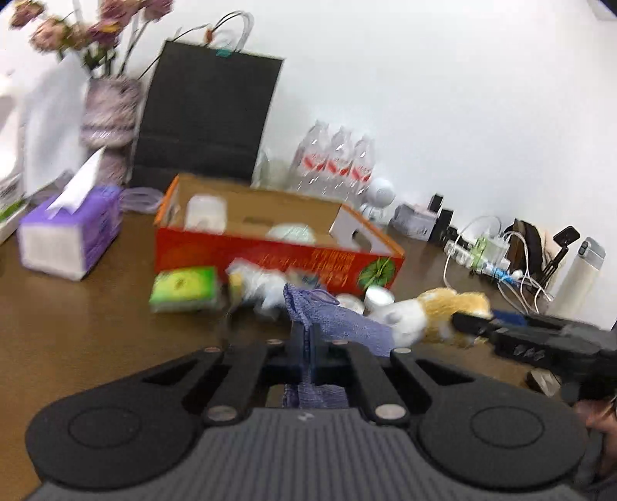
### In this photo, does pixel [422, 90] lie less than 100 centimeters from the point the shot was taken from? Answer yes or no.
yes

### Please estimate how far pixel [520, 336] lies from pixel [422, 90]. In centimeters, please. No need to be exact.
About 75 centimeters.

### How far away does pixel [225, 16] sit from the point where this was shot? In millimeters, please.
I'd estimate 450 millimeters.

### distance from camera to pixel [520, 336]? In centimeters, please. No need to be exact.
Its depth is about 16 centimeters.

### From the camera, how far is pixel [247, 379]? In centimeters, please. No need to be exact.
Around 7 centimeters.

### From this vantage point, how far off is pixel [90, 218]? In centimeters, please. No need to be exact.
Pixel [90, 218] sits about 25 centimeters away.

